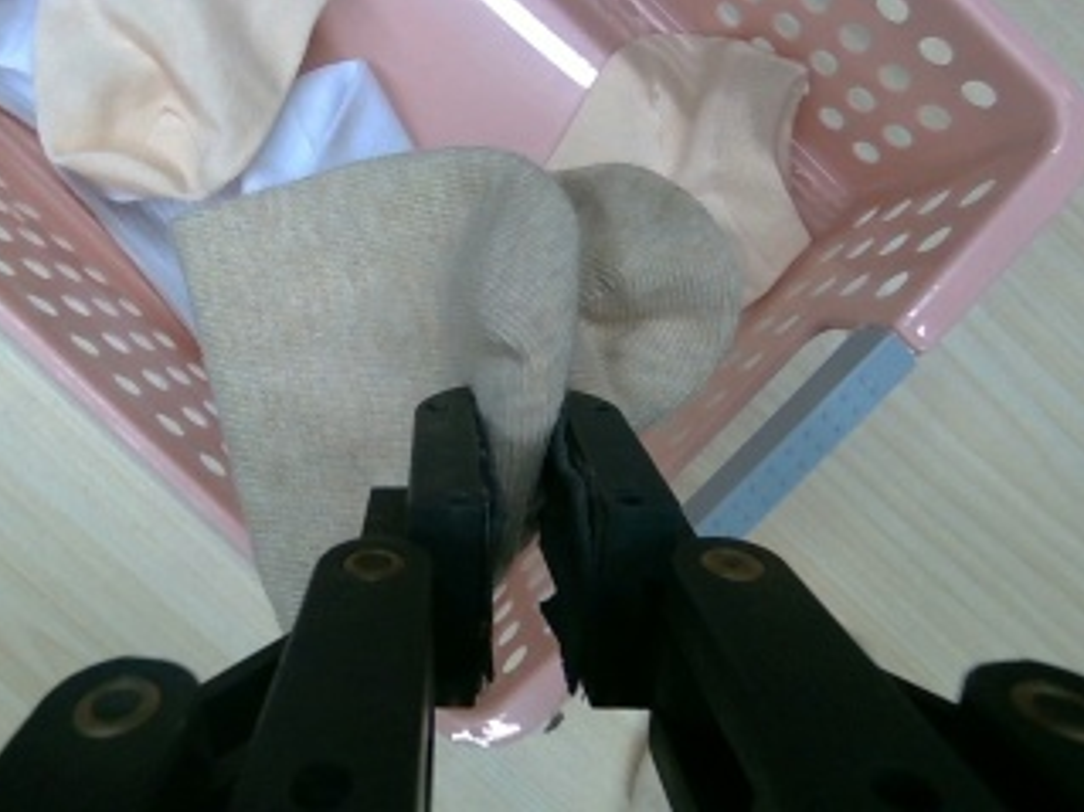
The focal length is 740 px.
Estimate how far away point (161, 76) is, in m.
0.224
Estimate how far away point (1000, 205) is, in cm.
16.9
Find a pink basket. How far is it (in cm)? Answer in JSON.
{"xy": [942, 130], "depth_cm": 19.7}
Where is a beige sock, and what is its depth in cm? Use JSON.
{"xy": [161, 73], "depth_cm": 22.3}
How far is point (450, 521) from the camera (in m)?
0.072
